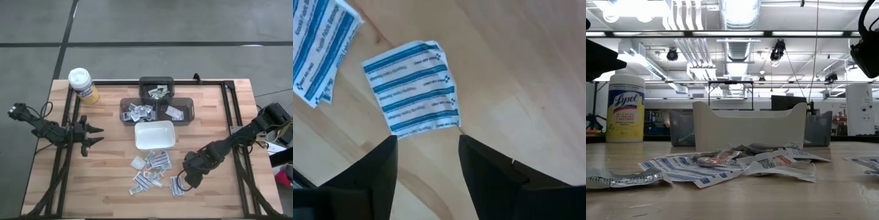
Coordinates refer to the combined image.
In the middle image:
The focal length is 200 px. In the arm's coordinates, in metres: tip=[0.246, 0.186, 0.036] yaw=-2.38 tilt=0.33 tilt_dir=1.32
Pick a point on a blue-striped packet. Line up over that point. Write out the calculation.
Blue-striped packet: pixel (412, 87)
Where the gripper would land: (445, 109)
Error right in the image ≈ -0.024 m
Error up in the image ≈ 0.014 m
Image right, in the arm's axes = (cos(yaw), sin(yaw)) = (cos(-2.38), sin(-2.38)) = (-0.724, -0.690)
Image up, in the arm's axes = (-sin(yaw), cos(yaw)) = (0.690, -0.724)
Move = error right * image right + error up * image up = -0.024 * (-0.724, -0.690) + 0.014 * (0.690, -0.724) = (0.027, 0.006) m
New position = tip + move = (0.246, 0.186) + (0.027, 0.006) = (0.273, 0.192) m
Distance to move = sqrt(0.027^2 + 0.006^2) = 0.028 m
Lined up before the move (within 0.02 m)? 0.028 >= 0.02, so no
